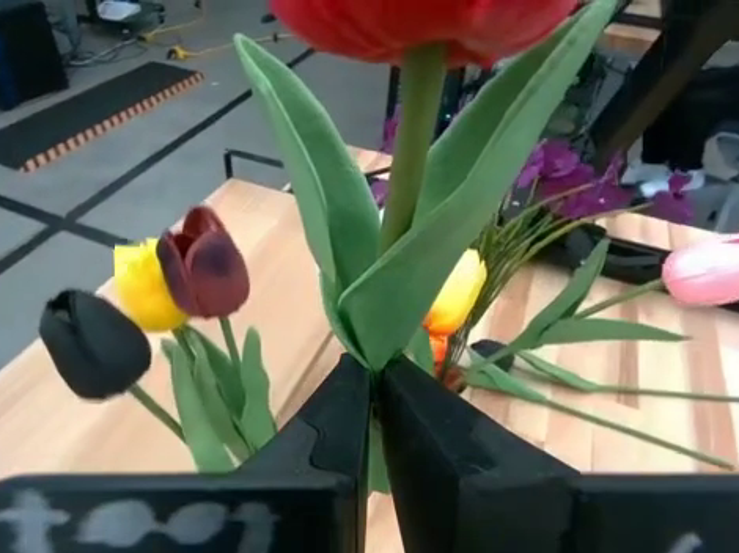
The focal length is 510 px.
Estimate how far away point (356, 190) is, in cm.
10.8
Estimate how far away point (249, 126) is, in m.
2.88
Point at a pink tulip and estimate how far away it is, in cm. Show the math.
Location: (717, 272)
Endpoints: (712, 240), (728, 303)
Apparent size = sqrt((728 - 712)**2 + (303 - 240)**2) = 65 px
Actual size ~ 3.2 cm
Depth = focal length * actual size / apparent size = 510 * 3.2 / 65 = 25.1 cm
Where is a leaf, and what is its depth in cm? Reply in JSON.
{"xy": [337, 206], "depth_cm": 10.8}
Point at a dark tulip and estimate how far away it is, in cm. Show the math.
Location: (96, 343)
Endpoints: (49, 302), (132, 386)
Apparent size = sqrt((132 - 49)**2 + (386 - 302)**2) = 118 px
Actual size ~ 4.4 cm
Depth = focal length * actual size / apparent size = 510 * 4.4 / 118 = 19.0 cm
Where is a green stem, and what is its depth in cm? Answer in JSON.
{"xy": [425, 69], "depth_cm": 8.1}
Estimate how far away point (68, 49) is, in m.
3.44
